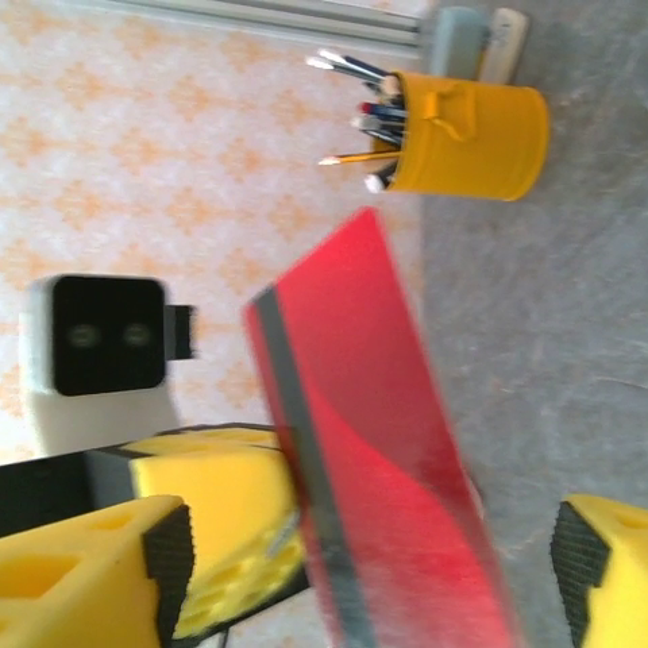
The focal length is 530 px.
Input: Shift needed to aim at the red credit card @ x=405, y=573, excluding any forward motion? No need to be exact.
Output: Roughly 6 millimeters right and 15 millimeters down.
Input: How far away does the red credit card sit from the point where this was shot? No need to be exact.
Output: Roughly 100 millimeters.
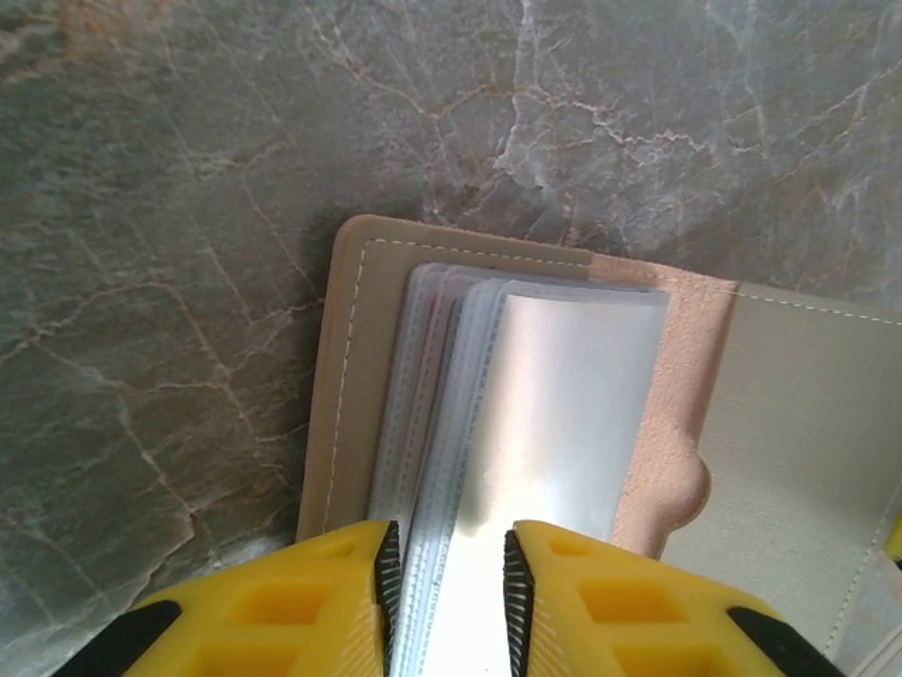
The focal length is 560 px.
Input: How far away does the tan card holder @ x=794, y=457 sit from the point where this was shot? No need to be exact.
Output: Roughly 131 millimeters.
